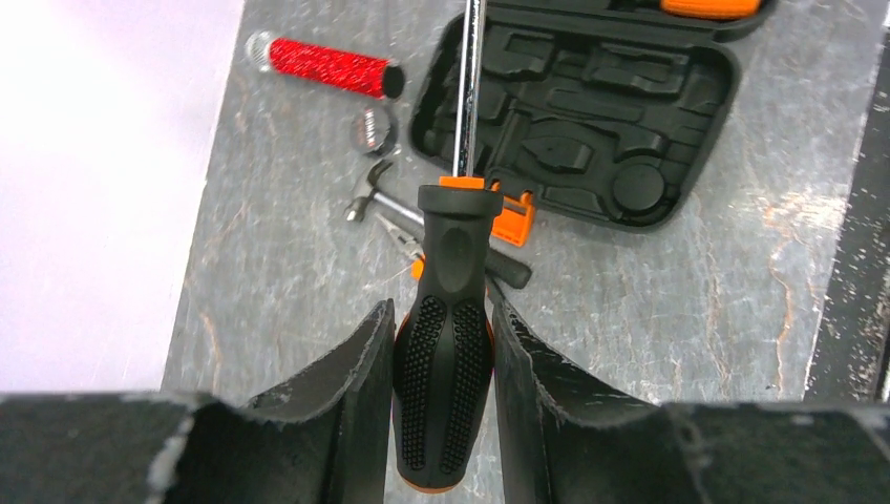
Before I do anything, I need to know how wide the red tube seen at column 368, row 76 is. Maybe 3.6 cm.
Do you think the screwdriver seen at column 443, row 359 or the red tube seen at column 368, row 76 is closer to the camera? The screwdriver is closer.
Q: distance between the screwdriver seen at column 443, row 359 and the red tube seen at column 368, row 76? ~40.1 cm
